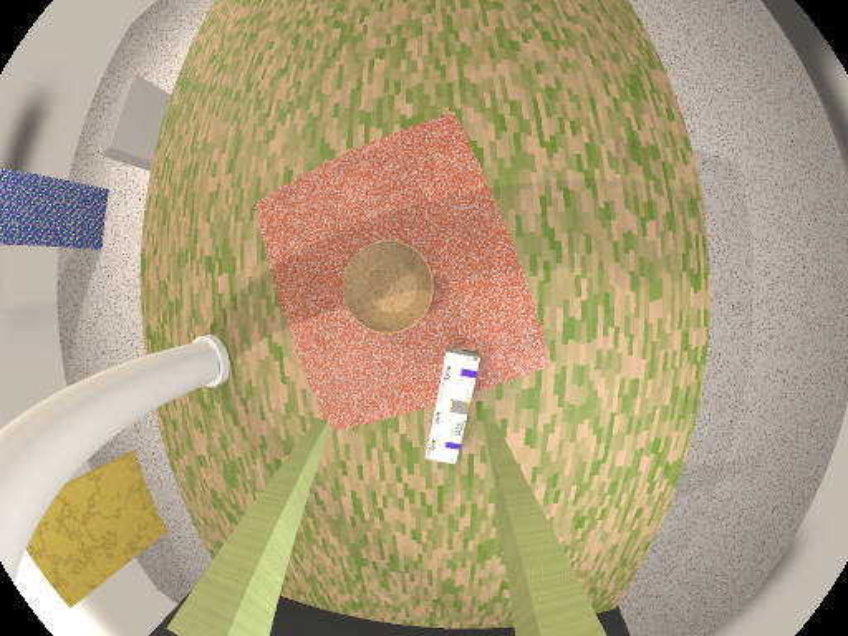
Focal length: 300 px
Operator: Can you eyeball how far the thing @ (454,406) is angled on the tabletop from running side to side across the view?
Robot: 80 deg
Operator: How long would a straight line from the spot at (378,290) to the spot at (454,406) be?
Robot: 6.9 in
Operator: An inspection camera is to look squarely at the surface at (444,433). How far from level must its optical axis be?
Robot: 90 deg
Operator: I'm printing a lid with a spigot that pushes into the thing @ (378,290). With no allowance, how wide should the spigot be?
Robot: 4.3 in
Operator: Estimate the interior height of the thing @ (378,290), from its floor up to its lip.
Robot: 1.2 in
